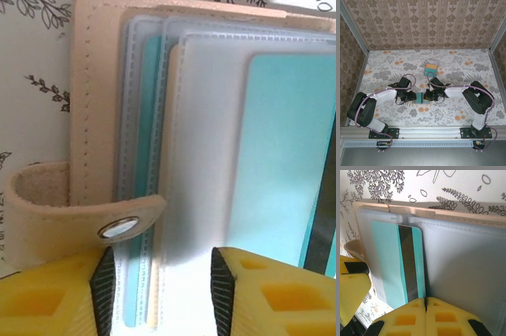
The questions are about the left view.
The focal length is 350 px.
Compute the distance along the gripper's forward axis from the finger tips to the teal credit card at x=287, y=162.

23 mm.

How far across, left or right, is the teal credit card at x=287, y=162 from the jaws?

38 mm to the right.

